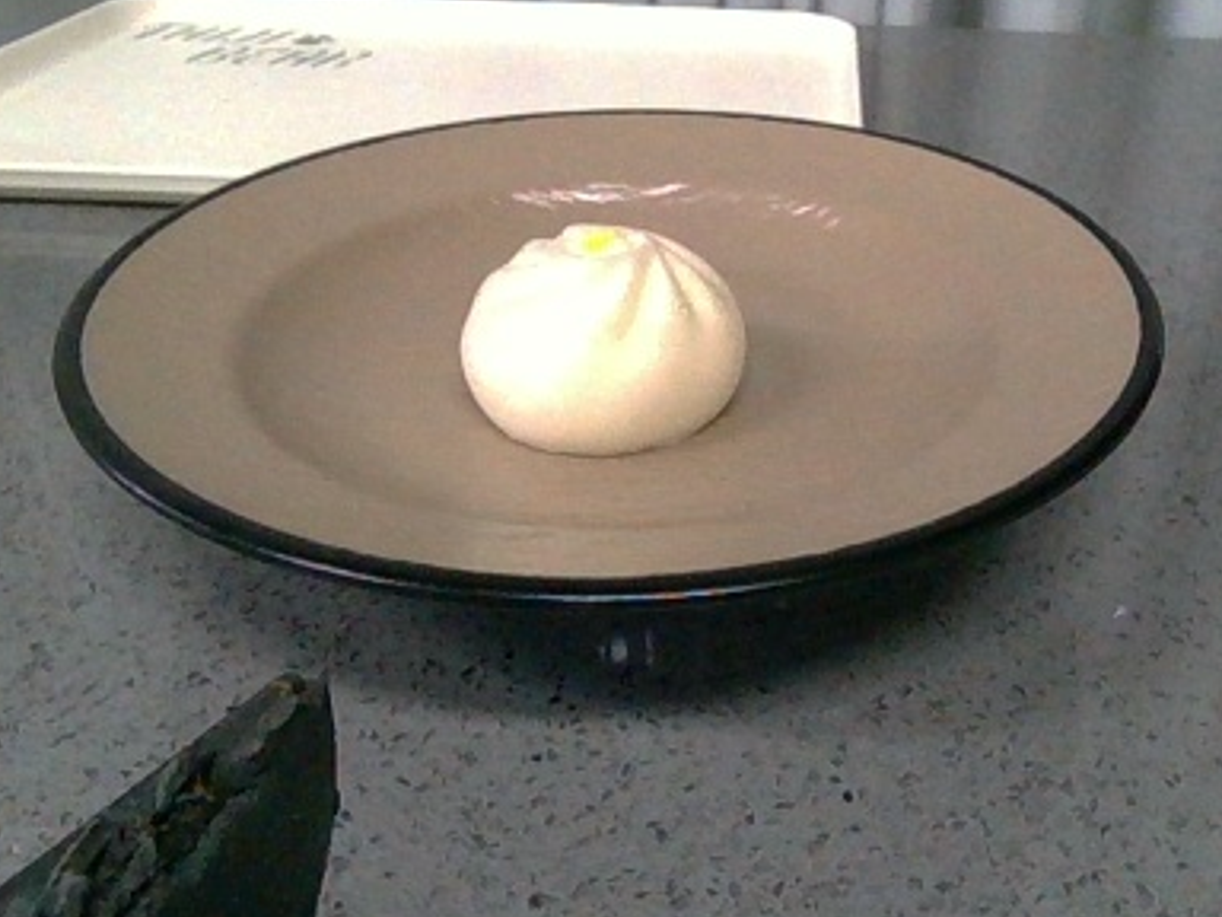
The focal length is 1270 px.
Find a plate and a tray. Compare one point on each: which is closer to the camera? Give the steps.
Plate: pixel (953, 335), depth ≈ 28.8 cm
Tray: pixel (154, 97), depth ≈ 54.0 cm
Comparison: 28.8 < 54.0
Closer to the camera: plate
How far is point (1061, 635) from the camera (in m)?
0.247
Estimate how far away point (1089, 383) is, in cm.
23.7
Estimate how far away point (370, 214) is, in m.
0.320
